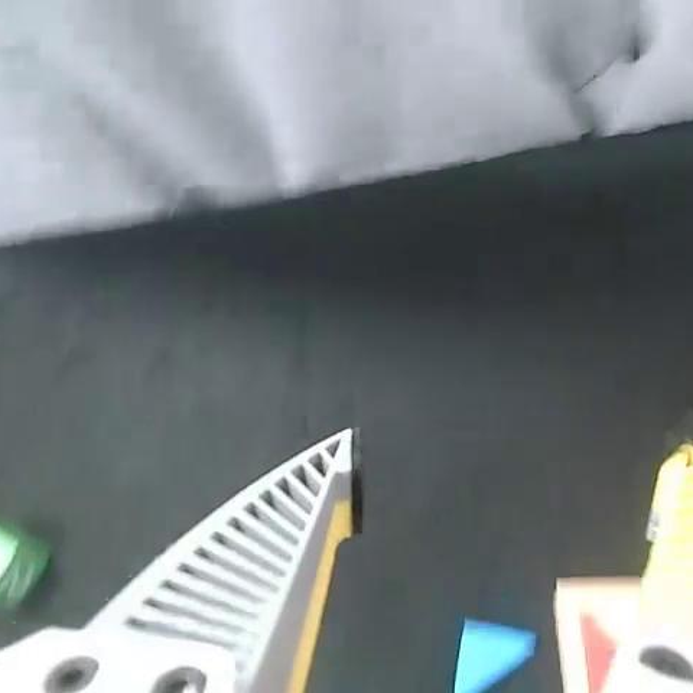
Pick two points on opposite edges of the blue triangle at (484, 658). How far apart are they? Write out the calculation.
Real span ≈ 3.0 cm
Edge pixels: (456, 654), (520, 665)
Apparent span = sqrt((520 - 456)^2 + (665 - 654)^2) = 65 px
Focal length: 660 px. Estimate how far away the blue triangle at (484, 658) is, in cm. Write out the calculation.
Depth = focal length * real span / apparent span = 660 * 3.0 / 65 = 30.5 cm
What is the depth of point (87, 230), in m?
0.468
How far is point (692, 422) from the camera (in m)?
0.334
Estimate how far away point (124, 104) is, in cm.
40.8
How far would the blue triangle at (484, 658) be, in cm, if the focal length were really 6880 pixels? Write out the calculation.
Depth = focal length * real span / apparent span = 6880 * 3.0 / 65 = 317.5 cm
